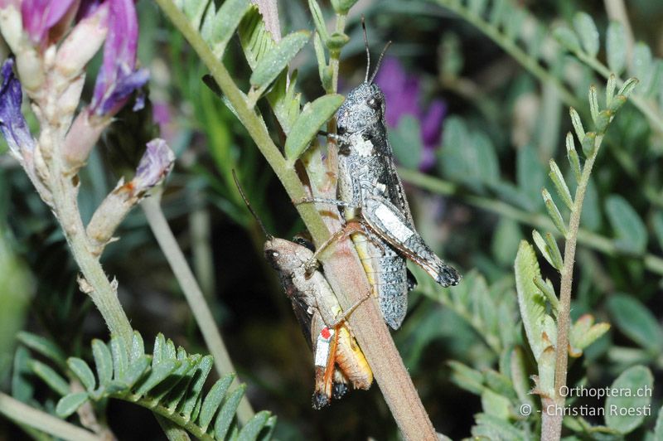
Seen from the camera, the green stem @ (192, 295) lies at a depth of 0.088 m.
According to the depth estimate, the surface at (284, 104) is 0.072 m from the camera.
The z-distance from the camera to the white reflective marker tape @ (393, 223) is 0.096 m.
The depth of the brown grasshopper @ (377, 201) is 0.097 m.
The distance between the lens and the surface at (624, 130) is 0.110 m.
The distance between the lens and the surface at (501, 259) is 0.123 m.
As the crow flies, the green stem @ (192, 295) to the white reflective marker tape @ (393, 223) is 0.019 m.
